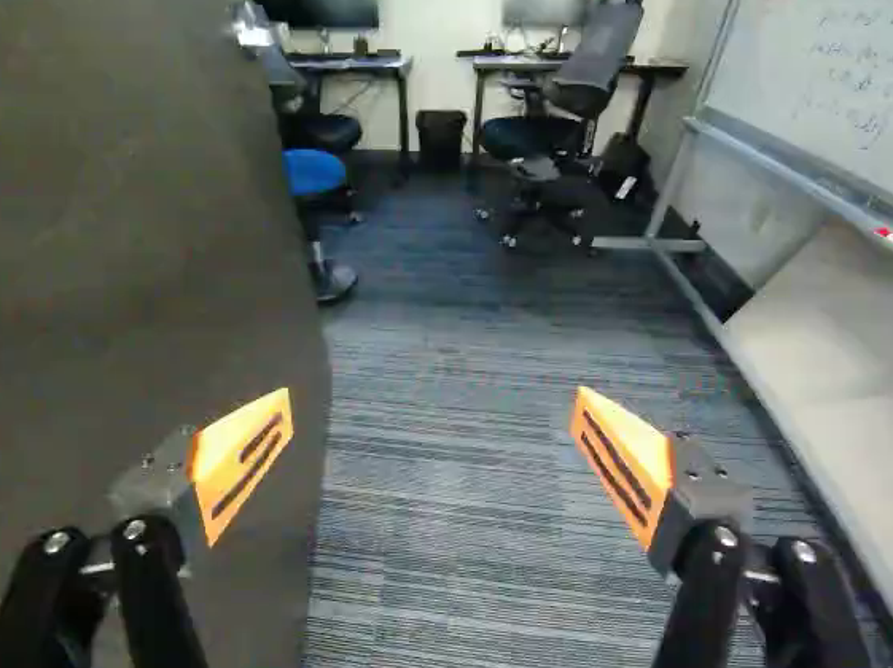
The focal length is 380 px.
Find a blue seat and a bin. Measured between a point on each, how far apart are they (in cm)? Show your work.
Blue seat: at (315, 172), depth ≈ 130.9 cm
Bin: at (441, 135), depth ≈ 278.9 cm
Offset in the image plane ≈ 96.6 cm
Depth offset = 278.9 - 130.9 = 148.0 cm
Straight-line distance = sqrt(offset in the image plane^2 + depth offset^2) = sqrt(96.6^2 + 148.0^2) = 176.7 cm
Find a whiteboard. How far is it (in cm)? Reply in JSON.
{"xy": [839, 59], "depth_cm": 90.1}
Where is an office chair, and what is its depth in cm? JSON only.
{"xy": [584, 67], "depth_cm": 171.1}
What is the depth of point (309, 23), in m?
2.466
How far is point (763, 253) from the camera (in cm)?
149.4
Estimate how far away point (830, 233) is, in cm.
110.1
